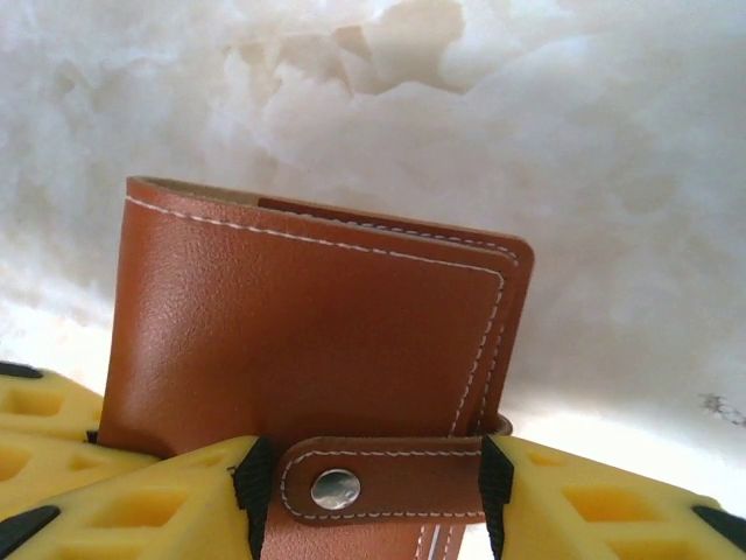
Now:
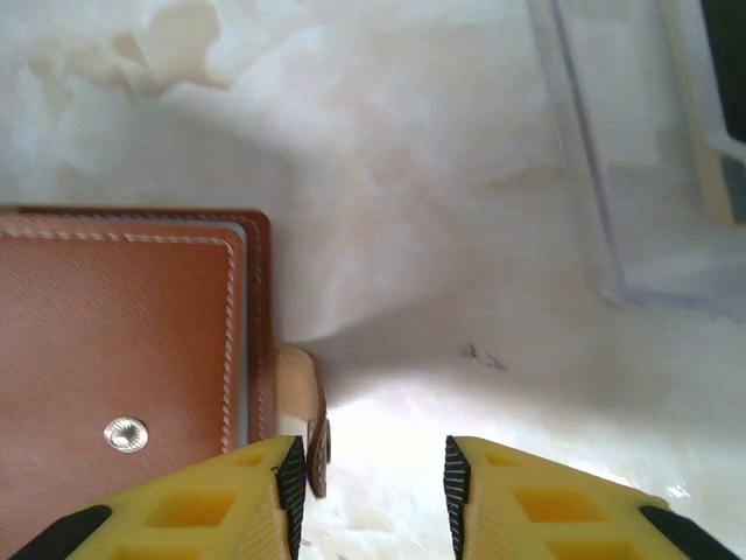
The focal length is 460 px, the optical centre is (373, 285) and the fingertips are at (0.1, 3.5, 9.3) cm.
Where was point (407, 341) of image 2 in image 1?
[635, 383]
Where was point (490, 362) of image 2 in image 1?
[736, 419]
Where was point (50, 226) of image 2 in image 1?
[314, 232]
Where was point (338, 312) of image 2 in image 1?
[555, 341]
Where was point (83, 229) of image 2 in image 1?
[348, 239]
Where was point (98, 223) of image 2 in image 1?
[366, 235]
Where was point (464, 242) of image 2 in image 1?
[729, 286]
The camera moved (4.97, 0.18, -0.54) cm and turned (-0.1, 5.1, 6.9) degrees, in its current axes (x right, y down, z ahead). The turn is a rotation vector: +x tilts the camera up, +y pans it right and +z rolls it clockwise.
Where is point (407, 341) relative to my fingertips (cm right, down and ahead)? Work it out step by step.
Match in image 1: (635, 383)
Lens distortion: small
Corrected for the turn = (635, 383) rotated by (0.1, -5.1, -6.9) degrees = (592, 349)
Disparity in x = 592 − 407 = 185 px
Pixels from centre = 592 − 373 = 219 px
Depth = (focal length × move right − pixels from centre × move ahead) / disparity = (460 × 4.97 − 219 × (-0.54)) / 185 = (2286.2 − (-118.26)) / 185 = 2404.46 / 185 = 13.0 cm
Right of the camera = (x − centre x) × depth / focal length = (407 − 373) × 13.0 / 460 = 1.0 cm
Down from the camera = (y − centre y) × depth / focal length = (341 − 285) × 13.0 / 460 = 1.6 cm
Offset = (right, down, depth) − fingertips = (1.0, 1.6, 13.0) − (0.1, 3.5, 9.3) = (0.9, -1.9, 3.7) cm
If I closed now, would that point be between the fingertips? no
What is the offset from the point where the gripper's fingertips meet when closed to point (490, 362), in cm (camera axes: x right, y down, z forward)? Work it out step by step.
Match in image 1: (736, 419)
Lens distortion: small
Corrected for the turn = (736, 419) rotated by (0.1, -5.1, -6.9) degrees = (686, 370)
Disparity in x = 686 − 490 = 196 px
Pixels from centre = 686 − 373 = 313 px
Depth = (focal length × move right − pixels from centre × move ahead) / disparity = (460 × 4.97 − 313 × (-0.54)) / 196 = (2286.2 − (-169.02)) / 196 = 2455.22 / 196 = 12.5 cm
Right of the camera = (x − centre x) × depth / focal length = (490 − 373) × 12.5 / 460 = 3.2 cm
Down from the camera = (y − centre y) × depth / focal length = (362 − 285) × 12.5 / 460 = 2.1 cm
Offset = (right, down, depth) − fingertips = (3.2, 2.1, 12.5) − (0.1, 3.5, 9.3) = (3.1, -1.4, 3.2) cm
If I closed now, would that point be between the fingertips? no
